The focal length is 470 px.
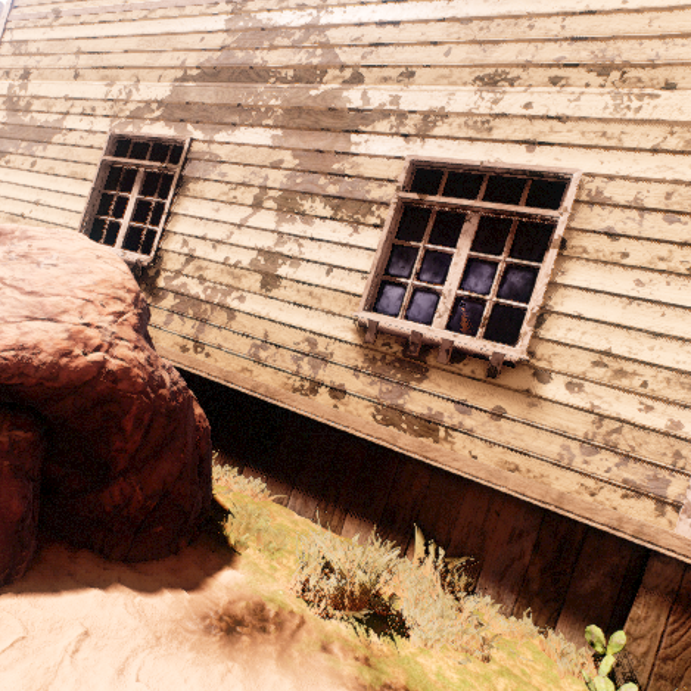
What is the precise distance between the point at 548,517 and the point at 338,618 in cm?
176

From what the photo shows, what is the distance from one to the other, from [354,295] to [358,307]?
0.15m

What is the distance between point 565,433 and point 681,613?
1.26 m

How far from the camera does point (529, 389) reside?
3607mm

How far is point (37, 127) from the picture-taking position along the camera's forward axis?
6.52 m

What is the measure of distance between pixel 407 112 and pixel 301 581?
3.95 metres

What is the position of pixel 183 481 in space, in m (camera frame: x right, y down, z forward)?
(-1.01, 0.84, 2.85)

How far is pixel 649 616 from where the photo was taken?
3.13 meters

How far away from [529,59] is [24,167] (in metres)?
6.53

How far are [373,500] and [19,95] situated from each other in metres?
7.63

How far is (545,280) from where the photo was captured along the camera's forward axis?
365 centimetres

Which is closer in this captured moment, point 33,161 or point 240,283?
point 240,283

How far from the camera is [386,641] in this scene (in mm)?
2672

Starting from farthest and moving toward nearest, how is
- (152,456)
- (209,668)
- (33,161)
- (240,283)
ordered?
(33,161) > (240,283) > (152,456) > (209,668)

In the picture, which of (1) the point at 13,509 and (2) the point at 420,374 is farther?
(2) the point at 420,374

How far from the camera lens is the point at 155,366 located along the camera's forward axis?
2.85m

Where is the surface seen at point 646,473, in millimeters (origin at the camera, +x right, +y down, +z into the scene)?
(2005, 865, 3271)

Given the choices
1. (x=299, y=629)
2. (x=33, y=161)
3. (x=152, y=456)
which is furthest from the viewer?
(x=33, y=161)

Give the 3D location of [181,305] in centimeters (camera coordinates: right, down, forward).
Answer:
(-178, -43, 501)

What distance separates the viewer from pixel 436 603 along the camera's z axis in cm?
316

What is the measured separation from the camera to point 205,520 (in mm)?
3482

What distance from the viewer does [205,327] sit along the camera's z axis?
4856mm
